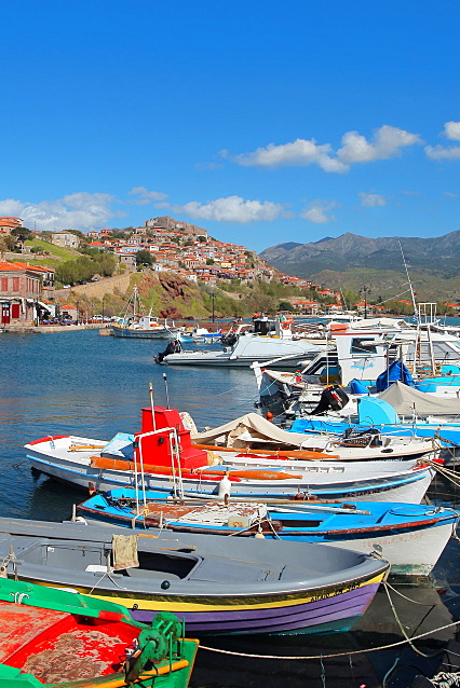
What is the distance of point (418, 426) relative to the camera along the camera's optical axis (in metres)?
23.9

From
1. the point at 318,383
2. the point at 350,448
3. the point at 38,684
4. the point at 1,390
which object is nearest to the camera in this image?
the point at 38,684

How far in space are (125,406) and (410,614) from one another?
87.8 feet

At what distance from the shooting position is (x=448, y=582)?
14483 millimetres

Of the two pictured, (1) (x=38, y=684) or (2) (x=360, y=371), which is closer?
(1) (x=38, y=684)

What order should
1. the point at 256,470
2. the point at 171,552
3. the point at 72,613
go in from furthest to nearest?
the point at 256,470
the point at 171,552
the point at 72,613

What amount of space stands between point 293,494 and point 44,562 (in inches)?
229

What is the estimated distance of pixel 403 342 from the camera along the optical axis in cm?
3657

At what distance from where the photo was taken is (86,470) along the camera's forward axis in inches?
729

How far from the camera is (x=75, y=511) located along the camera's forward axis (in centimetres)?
1494

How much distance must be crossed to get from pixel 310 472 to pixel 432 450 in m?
4.06

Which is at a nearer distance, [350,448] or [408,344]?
[350,448]

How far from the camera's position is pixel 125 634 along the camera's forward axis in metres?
9.21

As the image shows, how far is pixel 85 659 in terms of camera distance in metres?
8.64

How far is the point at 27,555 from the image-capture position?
11881 mm

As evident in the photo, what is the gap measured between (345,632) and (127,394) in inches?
1282

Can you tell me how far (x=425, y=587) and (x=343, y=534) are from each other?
2.09m

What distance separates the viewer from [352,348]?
1504 inches

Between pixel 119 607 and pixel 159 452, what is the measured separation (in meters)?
7.63

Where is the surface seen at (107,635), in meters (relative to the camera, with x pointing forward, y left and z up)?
(9.17, 1.54, -3.63)

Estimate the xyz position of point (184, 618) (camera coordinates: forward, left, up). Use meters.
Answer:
(10.43, 0.67, -3.87)

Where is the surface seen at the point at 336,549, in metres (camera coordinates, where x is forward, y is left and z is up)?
(11.87, -1.68, -3.28)

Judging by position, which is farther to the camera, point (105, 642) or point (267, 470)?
point (267, 470)
